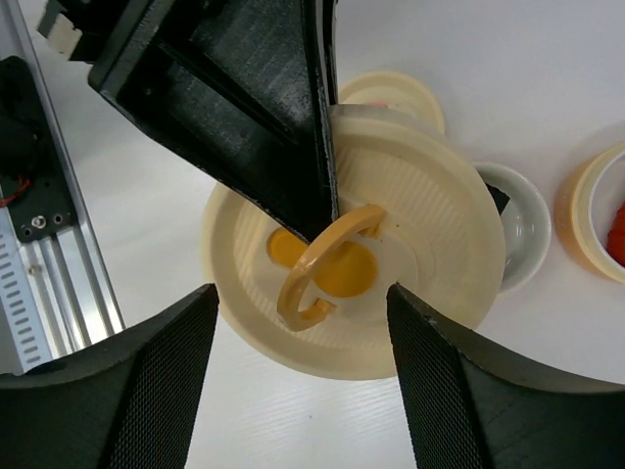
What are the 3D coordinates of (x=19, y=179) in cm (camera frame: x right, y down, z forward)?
(-31.2, -5.9, 42.0)

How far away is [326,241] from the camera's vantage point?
133 mm

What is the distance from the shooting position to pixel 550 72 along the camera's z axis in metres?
0.35

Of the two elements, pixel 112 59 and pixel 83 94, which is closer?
pixel 112 59

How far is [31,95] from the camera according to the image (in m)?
0.43

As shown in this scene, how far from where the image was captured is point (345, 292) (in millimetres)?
154

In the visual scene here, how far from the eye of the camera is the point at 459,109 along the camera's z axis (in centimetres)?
36.6

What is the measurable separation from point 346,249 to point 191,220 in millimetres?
293

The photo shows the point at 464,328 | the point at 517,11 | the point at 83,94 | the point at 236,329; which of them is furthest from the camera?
the point at 83,94

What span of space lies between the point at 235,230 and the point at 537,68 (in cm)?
34.1

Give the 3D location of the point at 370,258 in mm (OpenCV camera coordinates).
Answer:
(21, 9, 148)

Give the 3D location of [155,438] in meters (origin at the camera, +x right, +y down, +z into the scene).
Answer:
(-0.035, 0.045, 0.088)

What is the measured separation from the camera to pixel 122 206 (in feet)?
1.37

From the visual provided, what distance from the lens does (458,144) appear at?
1.201 feet

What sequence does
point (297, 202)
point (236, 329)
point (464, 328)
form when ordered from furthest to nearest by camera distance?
point (236, 329) > point (297, 202) > point (464, 328)

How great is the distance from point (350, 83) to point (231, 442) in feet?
1.20

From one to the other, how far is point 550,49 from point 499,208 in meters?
0.17

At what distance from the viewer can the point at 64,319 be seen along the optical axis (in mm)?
424

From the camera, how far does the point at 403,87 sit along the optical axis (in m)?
0.36

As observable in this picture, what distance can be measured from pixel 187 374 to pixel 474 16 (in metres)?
0.39

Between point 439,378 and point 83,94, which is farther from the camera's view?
point 83,94

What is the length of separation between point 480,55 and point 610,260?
0.676 ft

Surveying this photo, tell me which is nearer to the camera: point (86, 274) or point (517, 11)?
point (517, 11)
